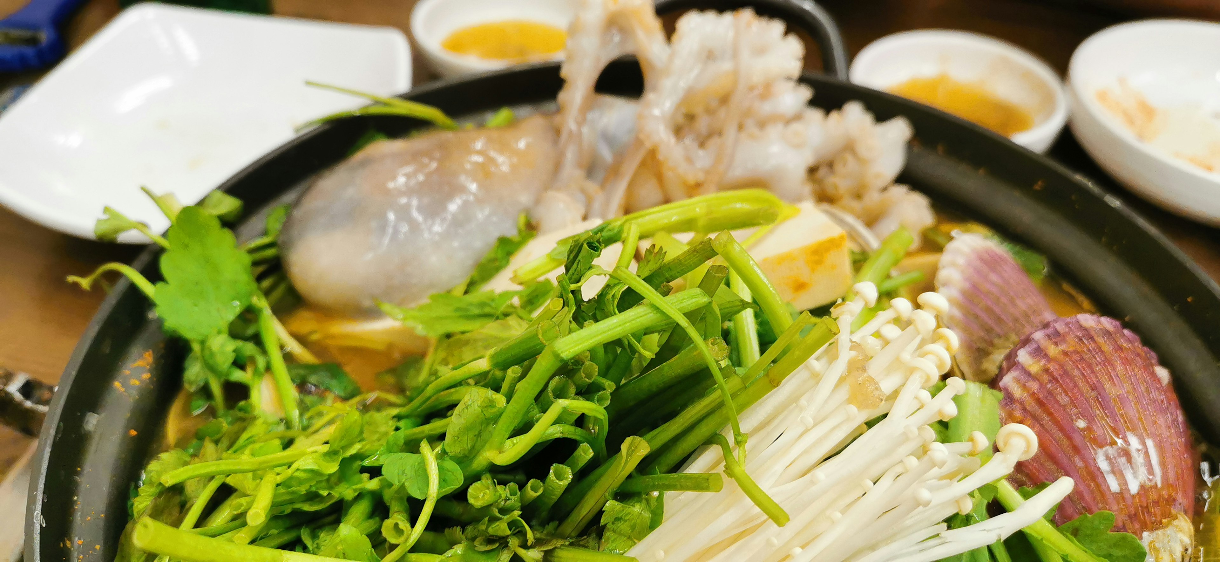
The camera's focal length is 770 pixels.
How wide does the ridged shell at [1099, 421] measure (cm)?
5.8
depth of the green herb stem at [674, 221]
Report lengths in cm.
20.2
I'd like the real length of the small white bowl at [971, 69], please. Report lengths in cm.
9.4
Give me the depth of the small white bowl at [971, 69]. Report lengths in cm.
35.6
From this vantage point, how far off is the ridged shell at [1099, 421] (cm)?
19.2
